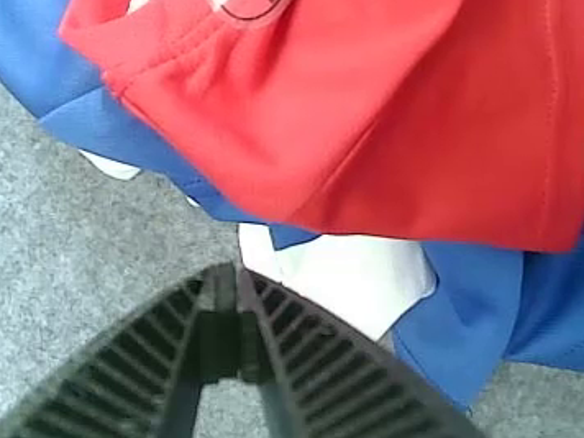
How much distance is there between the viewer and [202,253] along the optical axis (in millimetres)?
297

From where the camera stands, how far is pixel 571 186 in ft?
0.717

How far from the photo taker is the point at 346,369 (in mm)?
104

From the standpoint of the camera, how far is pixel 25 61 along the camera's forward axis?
9.12 inches

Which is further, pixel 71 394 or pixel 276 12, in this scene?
pixel 276 12

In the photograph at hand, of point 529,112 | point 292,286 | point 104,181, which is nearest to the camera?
point 529,112

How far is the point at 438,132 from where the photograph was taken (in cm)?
20.0

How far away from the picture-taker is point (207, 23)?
0.185m

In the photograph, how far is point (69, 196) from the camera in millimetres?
307

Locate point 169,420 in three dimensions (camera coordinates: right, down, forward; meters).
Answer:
(-0.016, 0.026, 0.098)

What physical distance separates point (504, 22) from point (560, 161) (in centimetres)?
4.4

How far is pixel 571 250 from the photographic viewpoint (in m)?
0.239

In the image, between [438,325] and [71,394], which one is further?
[438,325]

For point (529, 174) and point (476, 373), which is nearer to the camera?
point (529, 174)

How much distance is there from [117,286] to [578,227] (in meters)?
0.178

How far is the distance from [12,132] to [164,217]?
77 mm

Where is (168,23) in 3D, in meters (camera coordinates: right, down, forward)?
(-0.032, -0.050, 0.185)

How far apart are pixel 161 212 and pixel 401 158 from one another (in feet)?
0.437

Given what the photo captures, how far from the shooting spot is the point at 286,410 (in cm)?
9.7

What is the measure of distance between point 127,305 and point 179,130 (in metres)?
0.145

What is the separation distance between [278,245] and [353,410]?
0.402 ft

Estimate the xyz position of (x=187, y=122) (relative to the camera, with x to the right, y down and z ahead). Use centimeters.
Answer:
(-2.5, -2.3, 17.6)

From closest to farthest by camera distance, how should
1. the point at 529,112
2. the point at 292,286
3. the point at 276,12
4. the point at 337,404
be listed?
the point at 337,404, the point at 276,12, the point at 529,112, the point at 292,286
